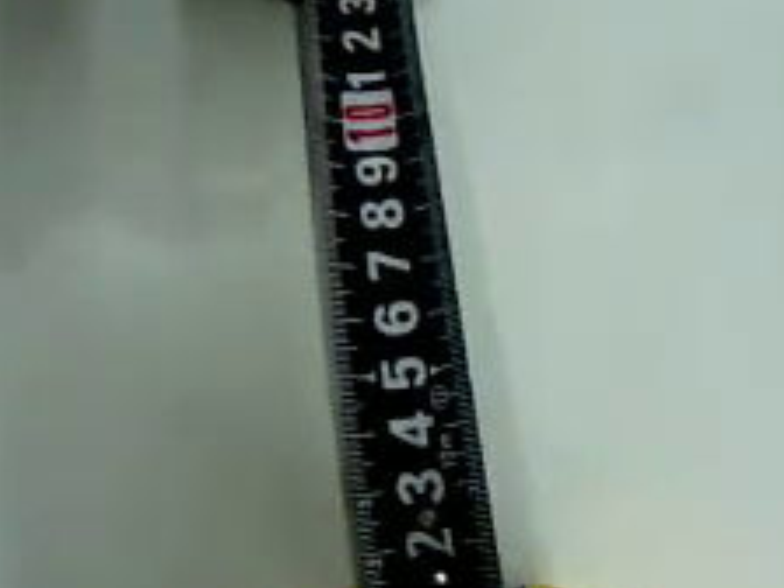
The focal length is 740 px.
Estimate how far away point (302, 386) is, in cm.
13.9
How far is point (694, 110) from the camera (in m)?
0.150
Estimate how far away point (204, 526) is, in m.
0.132
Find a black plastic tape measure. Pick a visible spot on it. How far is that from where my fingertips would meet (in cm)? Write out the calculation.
Where the fingertips would meet: at (474, 585), depth ≈ 12.5 cm
Black plastic tape measure: at (414, 467), depth ≈ 11.7 cm
Ahead = object depth − fingertip depth = 11.7 − 12.5 = -0.8 cm
Right of the fingertips ≈ -1.0 cm
Down from the fingertips ≈ -2.6 cm
Total distance = √(ahead² + right² + down²) = √((-0.8)² + (-1.0)² + (-2.6)²) = 2.9 cm
